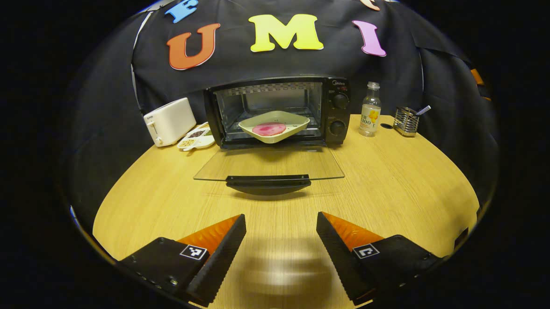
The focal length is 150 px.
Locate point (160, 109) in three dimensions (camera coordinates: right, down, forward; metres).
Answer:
(-0.387, -0.168, 0.369)

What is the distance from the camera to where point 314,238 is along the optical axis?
0.17m

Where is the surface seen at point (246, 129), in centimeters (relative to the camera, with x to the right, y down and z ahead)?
(-6.3, -6.2, 31.6)

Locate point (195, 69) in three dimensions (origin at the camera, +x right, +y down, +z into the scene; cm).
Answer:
(-37.5, -44.5, 51.5)

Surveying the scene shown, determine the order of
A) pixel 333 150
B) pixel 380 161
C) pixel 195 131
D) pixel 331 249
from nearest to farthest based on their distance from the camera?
pixel 331 249, pixel 380 161, pixel 333 150, pixel 195 131

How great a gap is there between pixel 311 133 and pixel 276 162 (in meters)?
0.12

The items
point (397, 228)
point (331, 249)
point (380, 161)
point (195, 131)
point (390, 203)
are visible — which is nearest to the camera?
point (331, 249)

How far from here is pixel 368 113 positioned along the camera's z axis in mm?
342

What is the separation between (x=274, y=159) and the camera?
0.33m

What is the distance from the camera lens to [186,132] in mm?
530

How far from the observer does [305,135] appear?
0.34 metres

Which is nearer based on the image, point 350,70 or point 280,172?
point 280,172

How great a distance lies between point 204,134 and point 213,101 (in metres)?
0.20

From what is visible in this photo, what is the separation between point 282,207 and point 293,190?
35 millimetres

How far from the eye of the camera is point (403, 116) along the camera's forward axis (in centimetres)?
35.3

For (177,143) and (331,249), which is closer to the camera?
(331,249)

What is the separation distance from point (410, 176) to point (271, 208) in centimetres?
30.0

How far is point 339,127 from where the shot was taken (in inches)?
12.07

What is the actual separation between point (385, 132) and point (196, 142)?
609 mm

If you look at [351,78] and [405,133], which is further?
[351,78]

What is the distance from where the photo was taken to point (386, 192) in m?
0.20

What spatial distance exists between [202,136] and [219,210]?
12.68 inches

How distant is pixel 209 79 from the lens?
0.55 metres
